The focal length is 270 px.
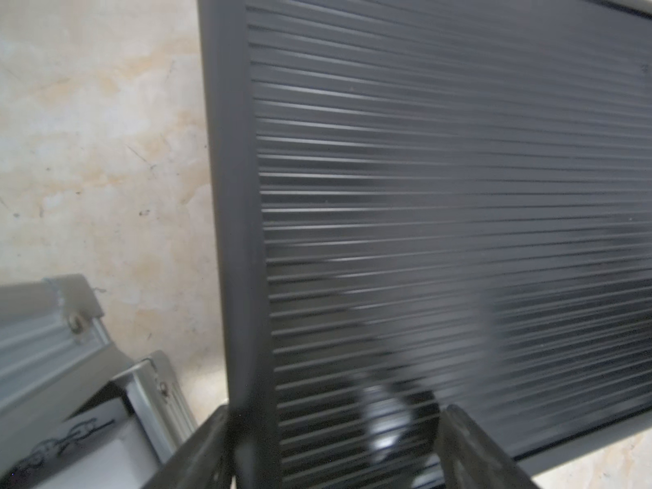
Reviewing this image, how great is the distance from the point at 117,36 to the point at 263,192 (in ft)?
0.381

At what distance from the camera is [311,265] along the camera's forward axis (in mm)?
88

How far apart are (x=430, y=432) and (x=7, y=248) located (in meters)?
0.178

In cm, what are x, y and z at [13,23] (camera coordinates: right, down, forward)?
(-13.0, -8.6, 12.2)

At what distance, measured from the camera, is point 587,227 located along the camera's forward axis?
12.1cm

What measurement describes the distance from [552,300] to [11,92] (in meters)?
0.240

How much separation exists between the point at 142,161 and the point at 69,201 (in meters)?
0.033

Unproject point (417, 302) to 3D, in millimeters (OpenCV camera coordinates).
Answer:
(33, 20, 96)

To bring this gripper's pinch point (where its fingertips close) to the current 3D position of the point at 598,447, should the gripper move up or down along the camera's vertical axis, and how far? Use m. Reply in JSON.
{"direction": "down", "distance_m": 0.026}

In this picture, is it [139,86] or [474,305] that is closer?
[474,305]

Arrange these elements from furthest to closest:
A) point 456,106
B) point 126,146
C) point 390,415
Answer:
point 126,146 > point 456,106 > point 390,415

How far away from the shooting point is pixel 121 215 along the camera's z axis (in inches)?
4.96

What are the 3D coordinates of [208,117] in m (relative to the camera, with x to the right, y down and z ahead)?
(-0.036, -0.036, 0.086)

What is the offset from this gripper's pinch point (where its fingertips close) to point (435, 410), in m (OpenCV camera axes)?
(0.037, 0.000, 0.001)

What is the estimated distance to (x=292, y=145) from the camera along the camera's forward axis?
0.300 feet

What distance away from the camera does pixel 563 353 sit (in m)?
0.112

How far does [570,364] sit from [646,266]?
0.217 feet

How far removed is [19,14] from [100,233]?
9.0 cm

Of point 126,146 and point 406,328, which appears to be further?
point 126,146

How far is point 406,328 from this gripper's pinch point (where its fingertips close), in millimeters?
38

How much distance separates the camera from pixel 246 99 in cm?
8.8

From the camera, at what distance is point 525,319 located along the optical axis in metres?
0.109

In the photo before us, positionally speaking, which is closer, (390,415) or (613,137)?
(390,415)

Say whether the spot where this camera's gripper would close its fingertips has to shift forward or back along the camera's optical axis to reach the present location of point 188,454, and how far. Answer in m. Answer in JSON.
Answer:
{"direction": "back", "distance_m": 0.027}

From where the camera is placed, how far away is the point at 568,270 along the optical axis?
117 mm

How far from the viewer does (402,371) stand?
9.1 cm

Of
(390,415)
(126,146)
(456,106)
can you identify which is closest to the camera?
(390,415)
